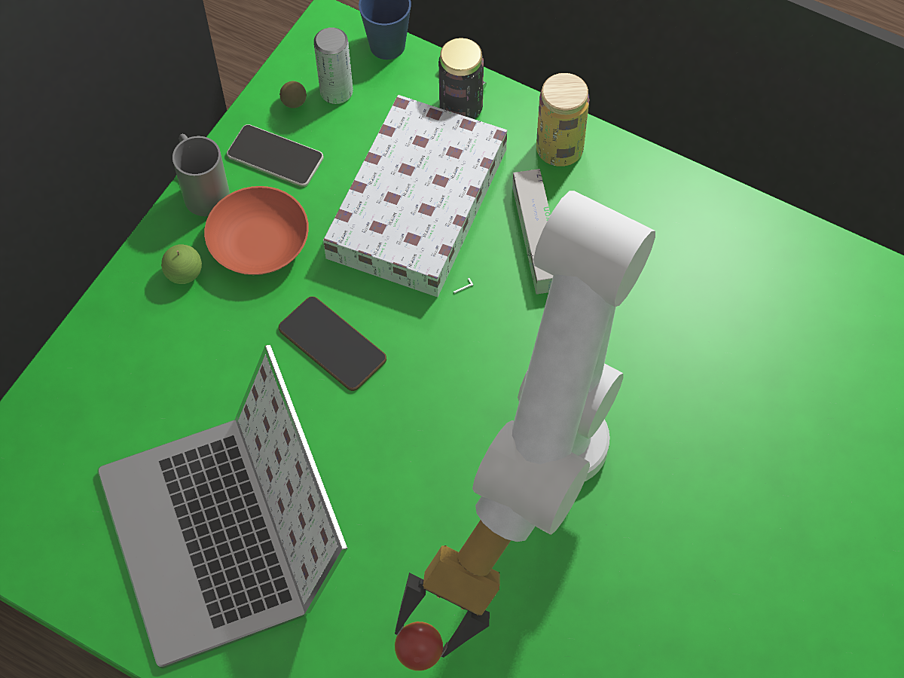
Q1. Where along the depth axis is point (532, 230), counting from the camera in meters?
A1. 2.40 meters

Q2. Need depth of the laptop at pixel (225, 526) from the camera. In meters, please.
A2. 2.21 meters

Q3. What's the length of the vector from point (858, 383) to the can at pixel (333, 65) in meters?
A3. 0.93 meters

